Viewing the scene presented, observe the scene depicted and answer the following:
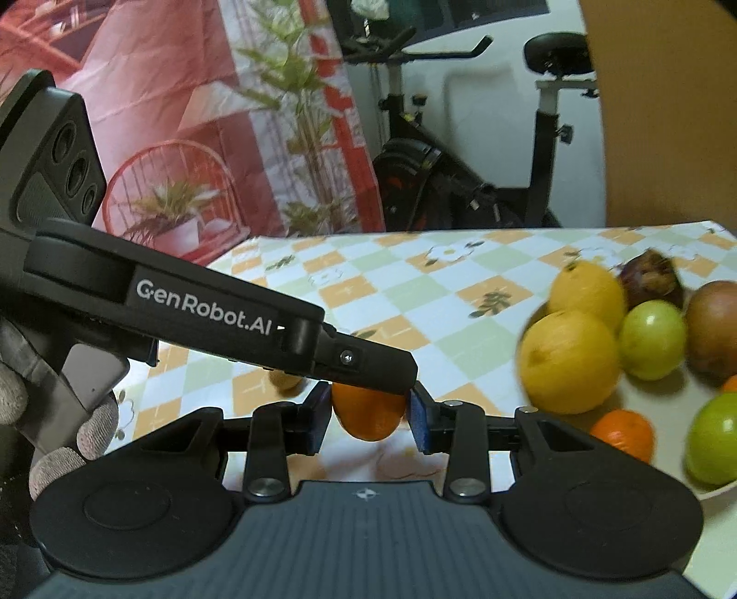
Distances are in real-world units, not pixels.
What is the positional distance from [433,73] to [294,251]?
1092 millimetres

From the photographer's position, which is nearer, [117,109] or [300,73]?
[117,109]

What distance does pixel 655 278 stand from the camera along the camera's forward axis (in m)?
0.156

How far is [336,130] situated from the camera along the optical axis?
1027mm

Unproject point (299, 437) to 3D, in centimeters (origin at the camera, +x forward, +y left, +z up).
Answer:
(9.3, 1.8, -3.8)

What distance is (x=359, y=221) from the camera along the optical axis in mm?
1178

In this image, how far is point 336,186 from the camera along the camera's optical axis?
3.574 ft

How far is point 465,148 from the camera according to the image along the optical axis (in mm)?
1212

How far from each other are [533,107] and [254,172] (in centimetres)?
91.7

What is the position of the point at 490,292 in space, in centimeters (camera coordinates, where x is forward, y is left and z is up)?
(29.3, -11.5, 1.1)

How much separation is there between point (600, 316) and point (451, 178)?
0.964 m

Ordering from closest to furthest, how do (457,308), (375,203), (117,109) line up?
(457,308), (117,109), (375,203)

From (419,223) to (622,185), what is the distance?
0.856 meters

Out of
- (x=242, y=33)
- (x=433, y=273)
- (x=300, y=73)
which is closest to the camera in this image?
(x=433, y=273)

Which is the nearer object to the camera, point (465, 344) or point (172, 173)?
point (465, 344)

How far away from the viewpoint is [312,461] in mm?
186

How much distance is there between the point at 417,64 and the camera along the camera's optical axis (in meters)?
1.144

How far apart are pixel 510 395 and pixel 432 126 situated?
135.8cm

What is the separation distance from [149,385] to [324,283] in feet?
0.726

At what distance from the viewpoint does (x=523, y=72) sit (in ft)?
2.813

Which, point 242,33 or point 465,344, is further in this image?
point 242,33

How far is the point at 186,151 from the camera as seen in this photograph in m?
0.782

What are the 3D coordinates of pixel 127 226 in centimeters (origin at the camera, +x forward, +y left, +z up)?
(74.2, 61.2, 20.5)
